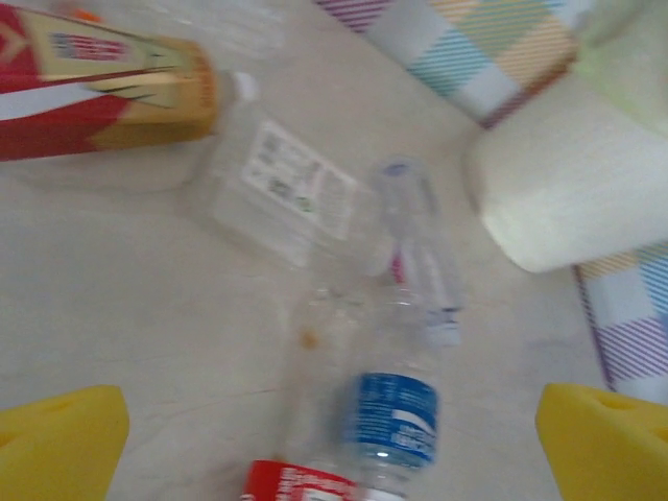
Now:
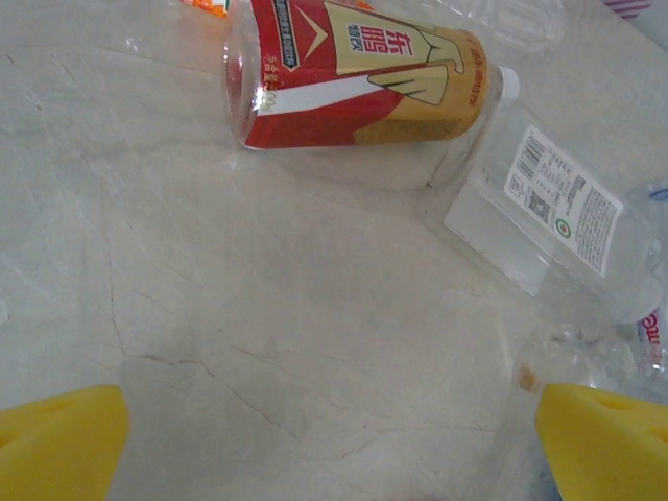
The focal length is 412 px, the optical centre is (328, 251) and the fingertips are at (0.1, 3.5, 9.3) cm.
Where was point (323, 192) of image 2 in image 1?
[73, 201]
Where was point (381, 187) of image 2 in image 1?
[139, 189]
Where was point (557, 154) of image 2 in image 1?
[294, 145]
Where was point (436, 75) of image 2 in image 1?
[161, 81]
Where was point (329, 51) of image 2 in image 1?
[27, 59]
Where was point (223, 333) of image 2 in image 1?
out of view
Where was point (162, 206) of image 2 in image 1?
out of view
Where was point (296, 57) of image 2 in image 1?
out of view
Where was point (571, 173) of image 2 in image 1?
[308, 159]
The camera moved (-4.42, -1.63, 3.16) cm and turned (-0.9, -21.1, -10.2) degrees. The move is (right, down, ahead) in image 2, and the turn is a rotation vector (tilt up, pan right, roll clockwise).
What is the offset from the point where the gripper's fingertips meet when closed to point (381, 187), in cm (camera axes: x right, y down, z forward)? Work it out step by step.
Same point in image 1: (139, 189)
Lens distortion: small
Corrected for the turn = (139, 189) rotated by (0.9, 21.1, 10.2) degrees = (314, 171)
Parallax in x = 314 - 381 = -67 px
Pixels from centre = 314 - 328 = -14 px
Depth = (focal length * move right - pixels from centre * move ahead) / parallax = (412 * (-4.42) - (-14) * 3.16) / (-67) = (-1821.04 - (-44.24)) / (-67) = -1776.8 / (-67) = 26.5 cm
Right of the camera = (x - centre x) * depth / focal length = (381 - 328) * 26.5 / 412 = 3.4 cm
Down from the camera = (y - centre y) * depth / focal length = (187 - 251) * 26.5 / 412 = -4.1 cm
From the fingertips = (right, down, depth) - fingertips = (3.4, -4.1, 26.5) - (0.1, 3.5, 9.3) = (3.3, -7.6, 17.2) cm
Would closing now pinch that exact spot? no
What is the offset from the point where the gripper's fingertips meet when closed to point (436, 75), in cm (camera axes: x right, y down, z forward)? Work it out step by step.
Same point in image 1: (161, 81)
Lens distortion: small
Corrected for the turn = (161, 81) rotated by (0.9, 21.1, 10.2) degrees = (351, 72)
Parallax in x = 351 - 436 = -85 px
Pixels from centre = 351 - 328 = 23 px
Depth = (focal length * move right - pixels from centre * move ahead) / parallax = (412 * (-4.42) - 23 * 3.16) / (-85) = (-1821.04 - 72.68) / (-85) = -1893.72 / (-85) = 22.3 cm
Right of the camera = (x - centre x) * depth / focal length = (436 - 328) * 22.3 / 412 = 5.8 cm
Down from the camera = (y - centre y) * depth / focal length = (75 - 251) * 22.3 / 412 = -9.5 cm
From the fingertips = (right, down, depth) - fingertips = (5.8, -9.5, 22.3) - (0.1, 3.5, 9.3) = (5.7, -13.0, 13.0) cm
Would closing now pinch that exact spot? no
